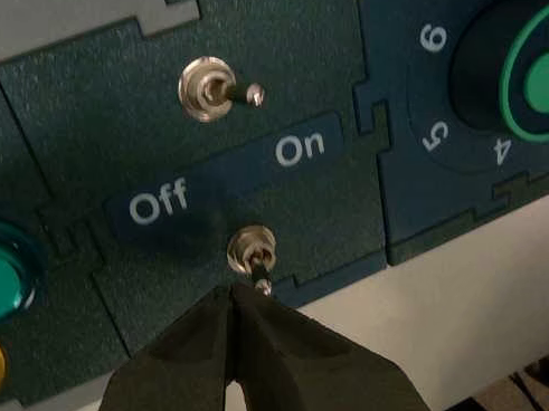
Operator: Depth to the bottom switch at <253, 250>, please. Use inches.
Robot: about 6.1 inches
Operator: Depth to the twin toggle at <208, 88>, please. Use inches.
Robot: about 5.1 inches
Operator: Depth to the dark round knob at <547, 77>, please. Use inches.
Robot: about 6.2 inches
